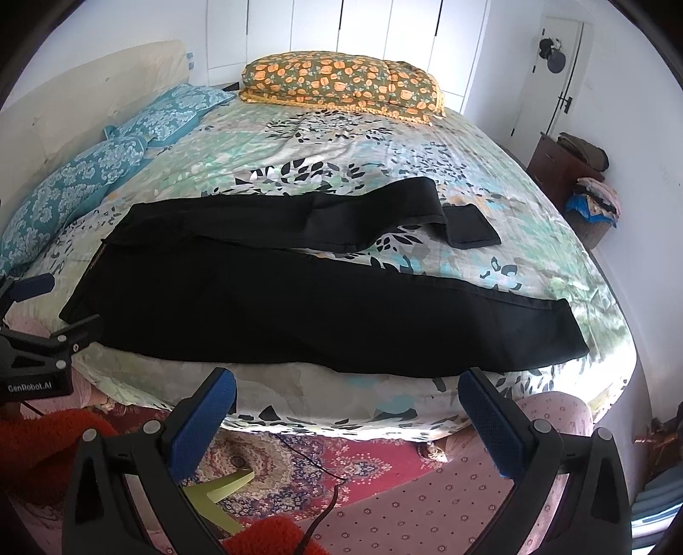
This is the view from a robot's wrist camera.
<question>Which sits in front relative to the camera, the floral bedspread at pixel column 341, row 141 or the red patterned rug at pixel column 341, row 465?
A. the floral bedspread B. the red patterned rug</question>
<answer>B.</answer>
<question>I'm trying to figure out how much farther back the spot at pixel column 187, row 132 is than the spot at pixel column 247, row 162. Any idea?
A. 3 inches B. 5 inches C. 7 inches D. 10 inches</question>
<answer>C.</answer>
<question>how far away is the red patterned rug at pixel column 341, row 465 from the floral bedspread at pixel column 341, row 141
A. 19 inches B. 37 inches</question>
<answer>B.</answer>
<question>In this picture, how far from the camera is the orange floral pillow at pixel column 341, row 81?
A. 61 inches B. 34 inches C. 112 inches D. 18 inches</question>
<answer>B.</answer>
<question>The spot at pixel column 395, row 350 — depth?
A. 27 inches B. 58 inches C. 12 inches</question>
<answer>C.</answer>
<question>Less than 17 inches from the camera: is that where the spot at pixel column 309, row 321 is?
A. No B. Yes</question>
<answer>B.</answer>
